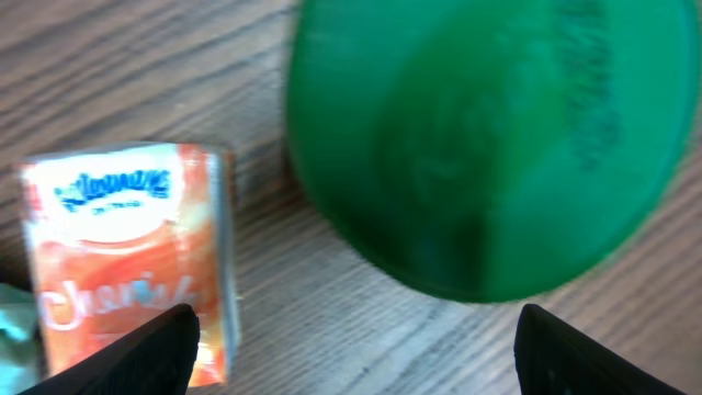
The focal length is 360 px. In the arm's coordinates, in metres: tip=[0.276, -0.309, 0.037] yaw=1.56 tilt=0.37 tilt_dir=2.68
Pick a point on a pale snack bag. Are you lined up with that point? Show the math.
Pale snack bag: at (129, 239)
Going straight down, the gripper lands at: (330, 271)
Gap right in the image ≈ -0.059 m
Gap up in the image ≈ 0.020 m
Image right, in the arm's axes = (cos(yaw), sin(yaw)) = (cos(1.56), sin(1.56)) = (0.011, 1.000)
Image up, in the arm's axes = (-sin(yaw), cos(yaw)) = (-1.000, 0.011)
Move = gap right · image right + gap up · image up = -0.059 · (0.011, 1.000) + 0.020 · (-1.000, 0.011) = (-0.021, -0.059) m
Target = tip + move = (0.276, -0.309) + (-0.021, -0.059) = (0.255, -0.368) m
Distance to move = √((-0.021)² + (-0.059)²) = 0.063 m
Lined up (within 0.02 m)? 0.063 ≥ 0.02, so no
